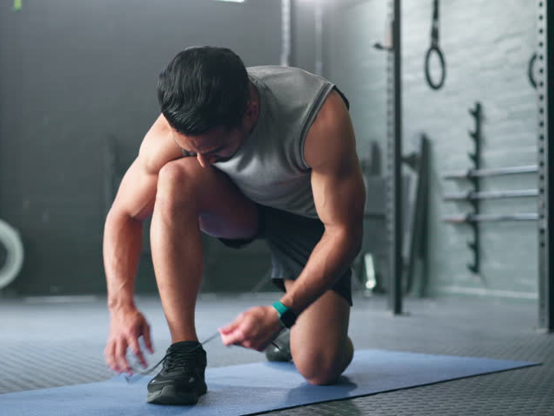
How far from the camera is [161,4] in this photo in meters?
6.20

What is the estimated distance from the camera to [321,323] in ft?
6.71

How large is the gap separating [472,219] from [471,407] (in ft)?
12.5

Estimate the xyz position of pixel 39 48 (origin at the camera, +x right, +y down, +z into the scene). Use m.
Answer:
(-1.71, -1.15, 5.84)

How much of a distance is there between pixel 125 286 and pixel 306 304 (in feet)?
1.41

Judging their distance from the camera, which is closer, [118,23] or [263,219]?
[263,219]

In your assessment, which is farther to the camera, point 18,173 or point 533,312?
point 18,173

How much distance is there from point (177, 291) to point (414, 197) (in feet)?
14.1

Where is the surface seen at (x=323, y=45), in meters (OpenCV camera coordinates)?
(0.38, -1.35, 6.82)

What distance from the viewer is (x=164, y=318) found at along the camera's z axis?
13.4 feet

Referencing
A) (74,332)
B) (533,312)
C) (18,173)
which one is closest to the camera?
(74,332)

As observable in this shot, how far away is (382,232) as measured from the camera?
19.8ft

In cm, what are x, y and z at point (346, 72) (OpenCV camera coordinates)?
(56, -110, 665)

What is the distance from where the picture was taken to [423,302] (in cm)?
535

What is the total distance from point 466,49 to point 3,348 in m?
3.91

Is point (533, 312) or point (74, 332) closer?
point (74, 332)

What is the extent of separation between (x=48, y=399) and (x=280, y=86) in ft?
2.70

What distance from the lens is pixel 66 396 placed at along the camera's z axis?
5.84 ft

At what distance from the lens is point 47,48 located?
586cm

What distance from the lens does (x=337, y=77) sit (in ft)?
22.2

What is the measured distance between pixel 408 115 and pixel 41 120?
8.84ft

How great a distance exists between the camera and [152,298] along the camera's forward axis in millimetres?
5577

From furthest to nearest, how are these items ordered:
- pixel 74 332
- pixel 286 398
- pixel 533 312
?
pixel 533 312 > pixel 74 332 > pixel 286 398
